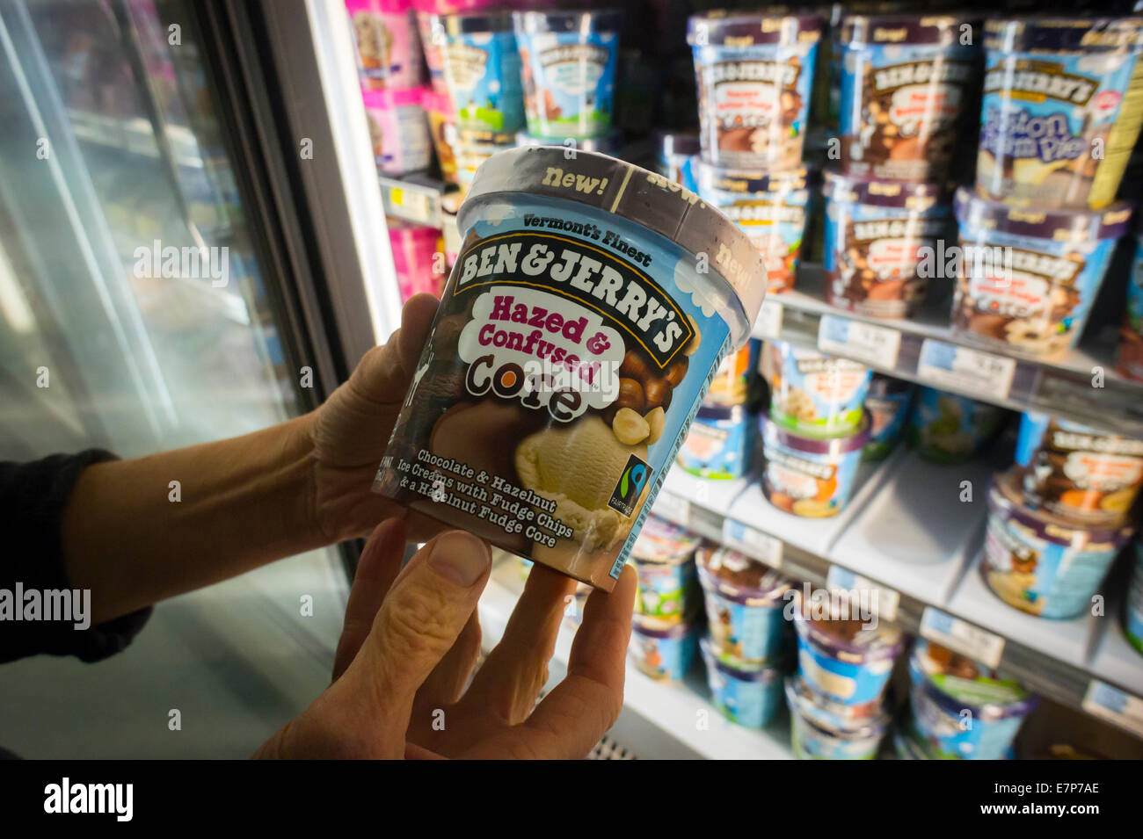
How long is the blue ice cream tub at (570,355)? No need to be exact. about 4 inches
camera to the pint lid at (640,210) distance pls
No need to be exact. about 9 inches
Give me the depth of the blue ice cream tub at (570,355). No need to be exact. about 9 inches
